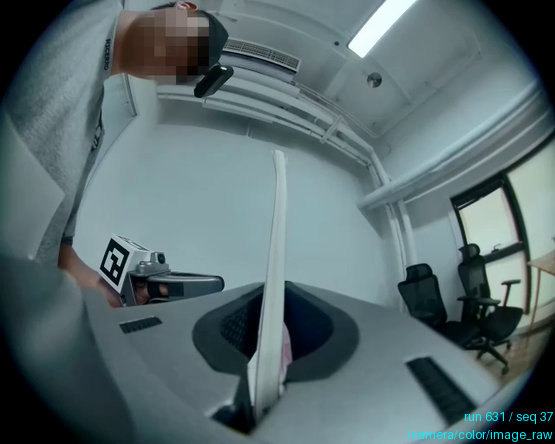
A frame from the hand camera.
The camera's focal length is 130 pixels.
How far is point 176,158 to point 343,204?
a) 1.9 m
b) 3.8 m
a
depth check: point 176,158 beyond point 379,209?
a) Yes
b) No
b
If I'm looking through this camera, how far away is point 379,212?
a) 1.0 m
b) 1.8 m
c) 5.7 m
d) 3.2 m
b
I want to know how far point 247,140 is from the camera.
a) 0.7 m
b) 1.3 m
b
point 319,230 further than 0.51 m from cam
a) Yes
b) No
a
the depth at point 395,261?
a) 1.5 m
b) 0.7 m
a
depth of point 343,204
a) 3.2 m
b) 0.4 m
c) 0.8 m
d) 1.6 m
d
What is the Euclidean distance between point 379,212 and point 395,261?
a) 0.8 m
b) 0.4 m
a
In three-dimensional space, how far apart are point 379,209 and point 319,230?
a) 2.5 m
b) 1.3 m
b
